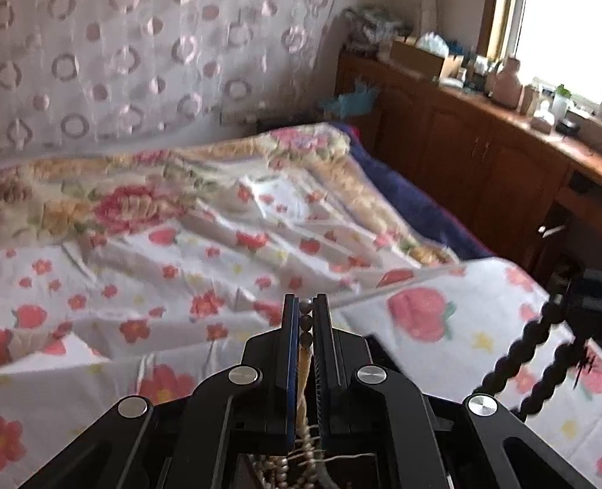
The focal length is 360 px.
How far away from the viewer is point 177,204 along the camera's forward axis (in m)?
0.929

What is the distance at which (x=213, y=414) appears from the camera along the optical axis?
0.068 meters

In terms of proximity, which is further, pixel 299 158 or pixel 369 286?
pixel 299 158

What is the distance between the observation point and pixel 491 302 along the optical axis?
1.254 feet

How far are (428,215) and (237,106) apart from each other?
1353 millimetres

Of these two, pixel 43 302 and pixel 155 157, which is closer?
pixel 43 302

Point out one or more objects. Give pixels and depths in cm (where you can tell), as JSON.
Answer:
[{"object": "floral strawberry sheet", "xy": [191, 263], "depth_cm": 74.8}, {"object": "bead bracelet", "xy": [513, 363]}, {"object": "pearl necklace", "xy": [304, 460]}]

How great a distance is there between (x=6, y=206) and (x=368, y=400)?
3.655 ft

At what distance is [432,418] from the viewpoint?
0.070 meters

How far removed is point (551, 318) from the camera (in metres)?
0.126

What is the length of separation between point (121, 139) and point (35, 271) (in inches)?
49.77

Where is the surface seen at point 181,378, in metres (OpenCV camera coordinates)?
(-0.102, 0.117, 0.280)

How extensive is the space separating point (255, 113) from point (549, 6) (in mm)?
1787

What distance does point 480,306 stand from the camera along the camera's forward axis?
1.232 feet

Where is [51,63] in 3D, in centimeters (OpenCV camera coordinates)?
(-122.4, -84.7, 124.3)

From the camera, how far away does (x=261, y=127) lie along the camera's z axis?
1.984m

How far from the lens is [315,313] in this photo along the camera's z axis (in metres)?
0.113

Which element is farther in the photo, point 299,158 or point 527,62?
point 527,62
